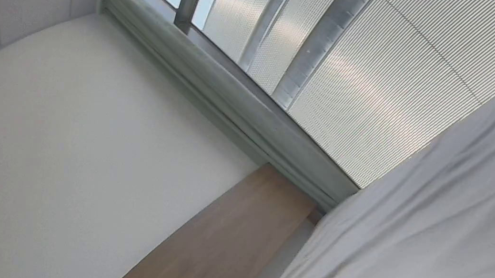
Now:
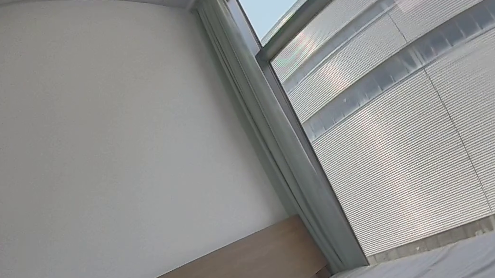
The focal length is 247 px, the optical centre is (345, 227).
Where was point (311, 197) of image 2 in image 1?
[273, 137]
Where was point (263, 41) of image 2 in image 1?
[177, 5]
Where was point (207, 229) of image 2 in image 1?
[170, 208]
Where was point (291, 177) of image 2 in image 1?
[246, 125]
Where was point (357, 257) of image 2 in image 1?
[348, 189]
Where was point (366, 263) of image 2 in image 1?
[358, 191]
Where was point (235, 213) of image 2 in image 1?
[198, 183]
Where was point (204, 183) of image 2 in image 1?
[156, 164]
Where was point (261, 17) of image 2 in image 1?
out of view
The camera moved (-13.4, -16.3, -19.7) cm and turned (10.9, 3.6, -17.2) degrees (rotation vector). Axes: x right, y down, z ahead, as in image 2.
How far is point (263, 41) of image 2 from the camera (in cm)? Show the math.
Match in image 1: (177, 5)
Lens distortion: too large to triangulate
Depth ≈ 156.2 cm
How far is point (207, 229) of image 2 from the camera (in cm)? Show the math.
Match in image 1: (170, 208)
Lens distortion: too large to triangulate
Depth ≈ 118.5 cm
